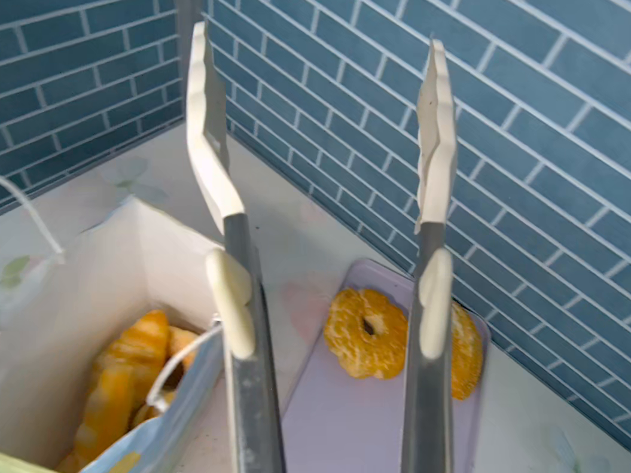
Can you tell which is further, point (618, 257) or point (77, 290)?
point (618, 257)

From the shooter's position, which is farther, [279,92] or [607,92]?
[279,92]

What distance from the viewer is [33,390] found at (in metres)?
0.350

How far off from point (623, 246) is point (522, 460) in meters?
0.326

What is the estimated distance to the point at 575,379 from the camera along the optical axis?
2.057ft

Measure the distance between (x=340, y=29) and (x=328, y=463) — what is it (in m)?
0.567

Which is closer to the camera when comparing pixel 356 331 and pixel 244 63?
pixel 356 331

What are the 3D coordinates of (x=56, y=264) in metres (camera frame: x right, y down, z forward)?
(-0.196, 0.021, 0.319)

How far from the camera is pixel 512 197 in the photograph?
547mm

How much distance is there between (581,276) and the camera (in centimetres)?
53.9

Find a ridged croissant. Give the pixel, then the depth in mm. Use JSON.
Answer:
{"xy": [137, 338], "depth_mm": 442}

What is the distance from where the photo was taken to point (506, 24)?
466 mm

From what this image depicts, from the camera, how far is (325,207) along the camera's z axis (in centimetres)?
80.4

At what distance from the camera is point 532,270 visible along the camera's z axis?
58.2cm

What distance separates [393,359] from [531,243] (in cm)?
25.2

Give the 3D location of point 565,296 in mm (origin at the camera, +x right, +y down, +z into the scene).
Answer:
(366, 84, 568)

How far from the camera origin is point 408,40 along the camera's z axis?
546 millimetres

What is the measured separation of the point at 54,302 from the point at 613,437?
0.820 meters
